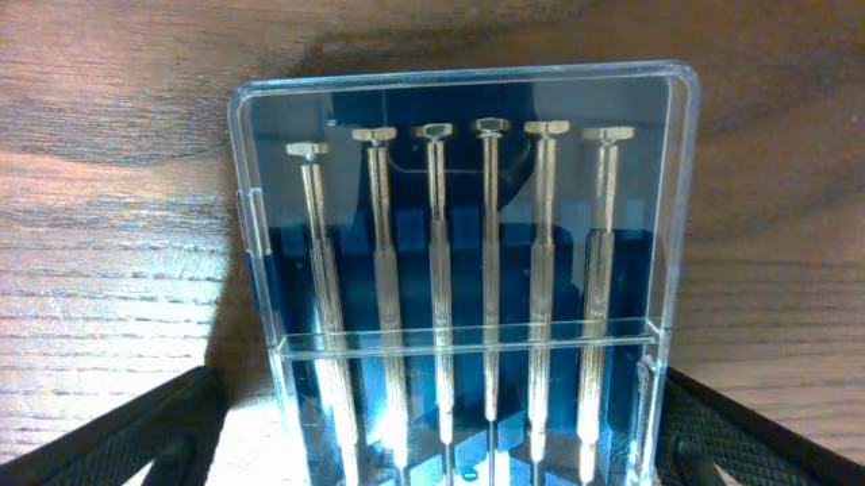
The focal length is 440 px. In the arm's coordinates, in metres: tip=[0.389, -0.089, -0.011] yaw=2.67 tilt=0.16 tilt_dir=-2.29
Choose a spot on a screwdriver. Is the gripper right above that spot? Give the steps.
Screwdriver: at (311, 150)
Where the gripper would land: (427, 402)
Gap right in the picture ≈ -0.021 m
Gap up in the picture ≈ 0.054 m
Picture right, in the arm's axes = (cos(yaw), sin(yaw)) = (cos(2.67), sin(2.67)) = (-0.891, 0.454)
Picture up, in the arm's axes = (-sin(yaw), cos(yaw)) = (-0.454, -0.891)
Move = gap right · picture right + gap up · picture up = -0.021 · (-0.891, 0.454) + 0.054 · (-0.454, -0.891) = (-0.006, -0.058) m
New position = tip + move = (0.389, -0.089) + (-0.006, -0.058) = (0.383, -0.147) m
Length of the move = √((-0.006)² + (-0.058)²) = 0.058 m
Lined up (within 0.02 m)? 0.058 ≥ 0.02, so no
